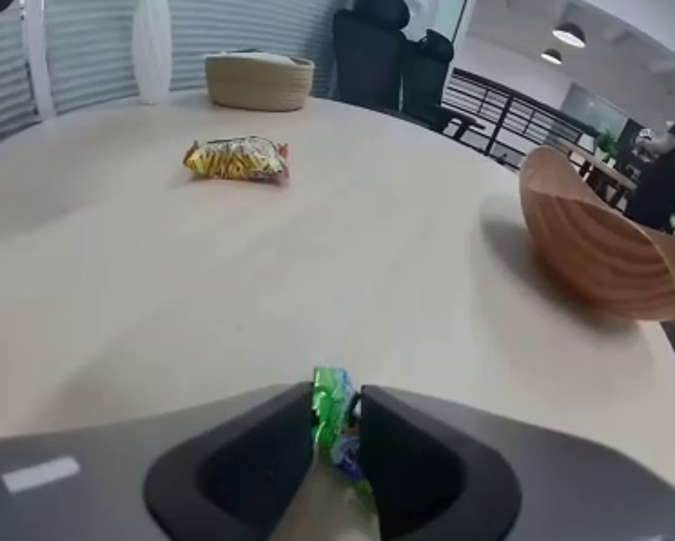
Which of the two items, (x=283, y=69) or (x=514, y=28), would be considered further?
(x=514, y=28)

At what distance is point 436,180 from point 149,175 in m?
0.343

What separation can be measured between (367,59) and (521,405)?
122.1 centimetres

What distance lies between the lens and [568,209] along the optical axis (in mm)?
170

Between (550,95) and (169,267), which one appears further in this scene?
(550,95)

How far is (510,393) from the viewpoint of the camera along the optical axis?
0.139 meters

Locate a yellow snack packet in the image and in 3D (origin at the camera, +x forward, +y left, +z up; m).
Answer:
(238, 162), at (0.233, 0.092, 0.099)

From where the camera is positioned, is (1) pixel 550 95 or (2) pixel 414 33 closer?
(2) pixel 414 33

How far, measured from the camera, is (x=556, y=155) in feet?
0.874

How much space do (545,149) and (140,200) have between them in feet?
1.413

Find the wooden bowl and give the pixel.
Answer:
(606,258)

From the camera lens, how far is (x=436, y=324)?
168 millimetres

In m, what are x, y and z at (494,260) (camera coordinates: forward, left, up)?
(0.233, -0.146, 0.008)

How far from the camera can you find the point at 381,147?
0.402 m

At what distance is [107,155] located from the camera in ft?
0.814

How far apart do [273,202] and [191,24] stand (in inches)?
26.24

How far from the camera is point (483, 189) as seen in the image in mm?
365

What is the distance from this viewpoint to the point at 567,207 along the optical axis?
17.0 centimetres

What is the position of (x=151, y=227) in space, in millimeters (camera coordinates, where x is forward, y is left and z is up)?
(180, 140, 30)
